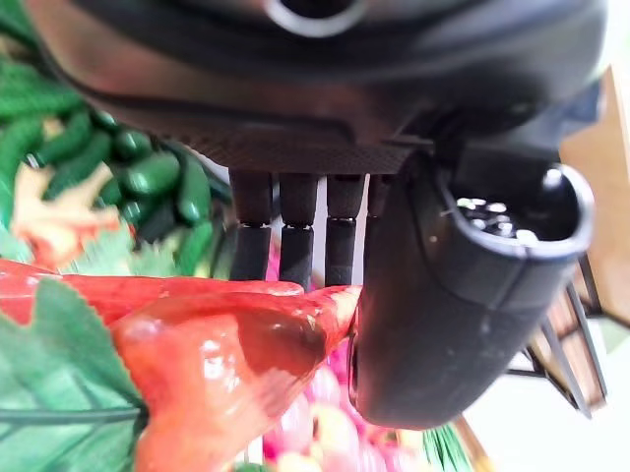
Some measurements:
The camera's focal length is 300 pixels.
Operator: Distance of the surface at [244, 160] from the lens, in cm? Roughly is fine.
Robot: Estimated at 9 centimetres.
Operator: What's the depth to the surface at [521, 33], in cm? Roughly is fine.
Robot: Maybe 4 centimetres.
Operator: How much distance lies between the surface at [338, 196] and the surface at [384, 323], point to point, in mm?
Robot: I get 94 millimetres.
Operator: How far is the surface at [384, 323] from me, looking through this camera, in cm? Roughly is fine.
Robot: I'd estimate 6 centimetres.
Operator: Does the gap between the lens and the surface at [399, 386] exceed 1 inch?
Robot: yes
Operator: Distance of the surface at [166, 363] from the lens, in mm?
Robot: Roughly 50 millimetres.
